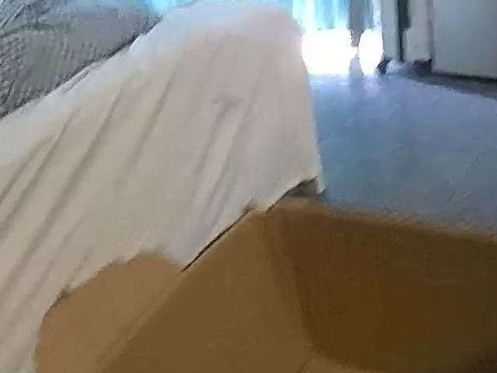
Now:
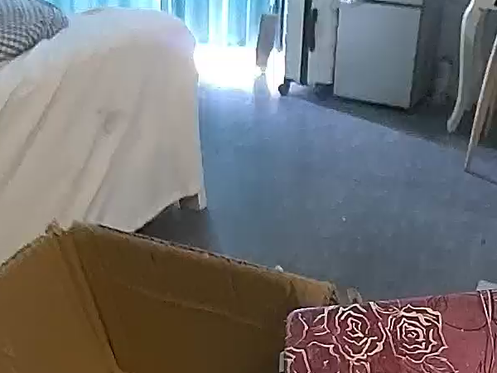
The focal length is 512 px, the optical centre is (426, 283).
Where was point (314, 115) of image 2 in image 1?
[417, 92]
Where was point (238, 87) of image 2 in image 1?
[333, 70]
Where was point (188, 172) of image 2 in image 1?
[307, 155]
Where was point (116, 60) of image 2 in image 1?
[226, 48]
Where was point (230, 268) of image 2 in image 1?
[487, 239]
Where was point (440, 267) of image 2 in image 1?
out of view
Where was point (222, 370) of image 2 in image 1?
[454, 347]
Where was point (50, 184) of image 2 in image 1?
[170, 176]
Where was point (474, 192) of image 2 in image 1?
out of view
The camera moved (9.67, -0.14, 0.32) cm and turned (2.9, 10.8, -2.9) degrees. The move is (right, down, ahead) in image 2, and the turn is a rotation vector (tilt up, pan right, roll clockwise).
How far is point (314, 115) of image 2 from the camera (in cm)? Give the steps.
In image 1: (417, 92)
Lens distortion: too large to triangulate
Depth by eye ≈ 220.8 cm
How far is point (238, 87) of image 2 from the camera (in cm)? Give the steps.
In image 1: (333, 70)
Lens distortion: too large to triangulate
Depth by eye ≈ 247.3 cm
